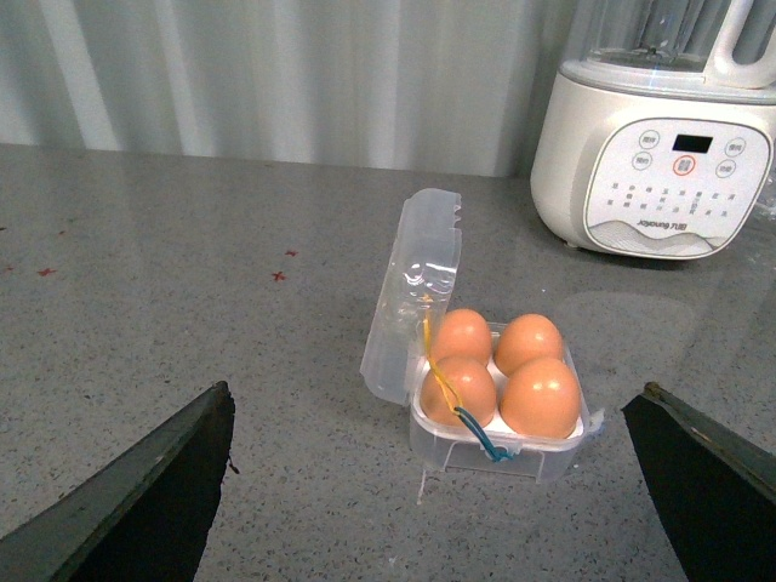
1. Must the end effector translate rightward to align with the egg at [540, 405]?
Yes.
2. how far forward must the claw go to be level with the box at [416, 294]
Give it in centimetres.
12.2 centimetres.
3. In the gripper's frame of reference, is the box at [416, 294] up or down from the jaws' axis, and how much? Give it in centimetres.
Down: 4.4 centimetres.
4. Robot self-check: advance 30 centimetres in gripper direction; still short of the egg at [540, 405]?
No.
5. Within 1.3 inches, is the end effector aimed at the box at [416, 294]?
No.
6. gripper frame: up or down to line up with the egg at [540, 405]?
Down.
